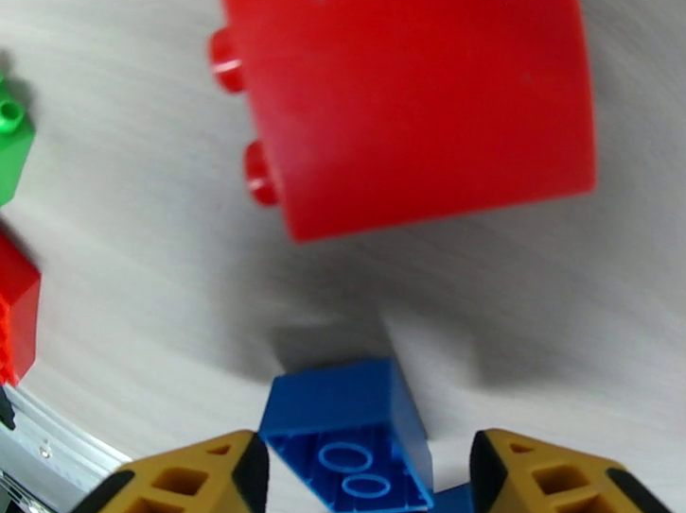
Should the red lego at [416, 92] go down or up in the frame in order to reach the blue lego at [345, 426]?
down

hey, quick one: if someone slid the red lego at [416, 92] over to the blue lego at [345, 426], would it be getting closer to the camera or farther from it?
farther

